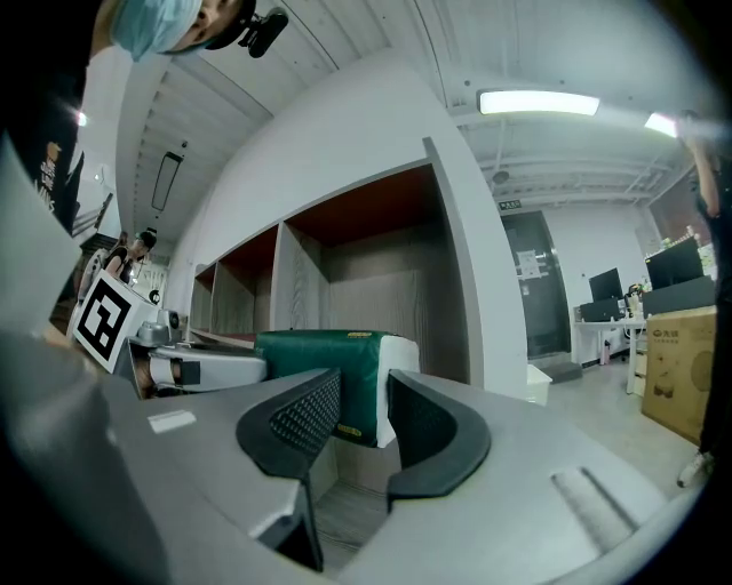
Comparing the pack at column 359, row 382 with point column 438, row 141, the object at greater depth is point column 438, row 141.
From the look of it, point column 348, row 197 is 226 millimetres from the camera.
Checking point column 526, row 248 against point column 501, row 182, the farther from the camera turns out to be point column 526, row 248.
The picture puts point column 442, row 336 at a depth of 250 millimetres.
Relative to the camera, point column 428, row 138 sits at a depth of 177 millimetres.
